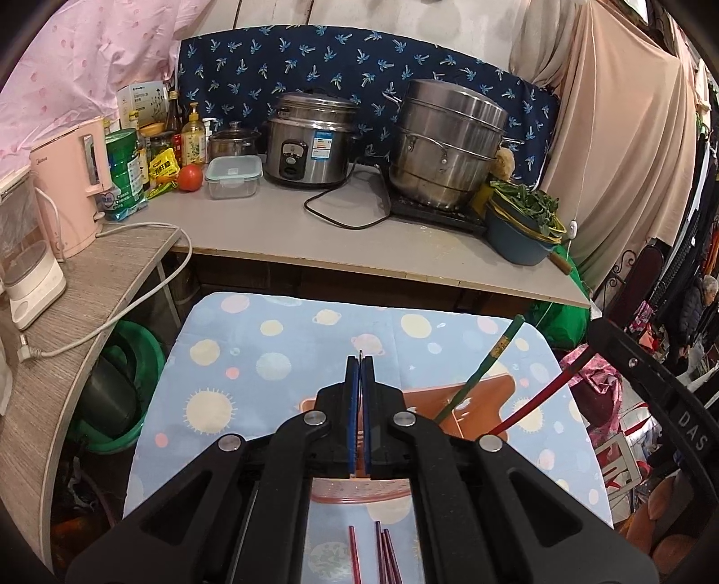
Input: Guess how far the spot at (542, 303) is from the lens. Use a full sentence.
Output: From where the picture was taken, the spot at (542, 303) is about 79.7 cm away.
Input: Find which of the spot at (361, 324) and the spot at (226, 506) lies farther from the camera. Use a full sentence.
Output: For the spot at (361, 324) versus the spot at (226, 506), the deeper object is the spot at (361, 324).
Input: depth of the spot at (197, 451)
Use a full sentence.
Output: The spot at (197, 451) is at a depth of 23.6 cm.
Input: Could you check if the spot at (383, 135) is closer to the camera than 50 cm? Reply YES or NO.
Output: NO
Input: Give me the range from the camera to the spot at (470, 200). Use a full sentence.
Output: The z-distance from the camera to the spot at (470, 200) is 69.7 cm.
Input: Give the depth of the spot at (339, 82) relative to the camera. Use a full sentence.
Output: Seen from the camera, the spot at (339, 82) lies at a depth of 72.4 cm.
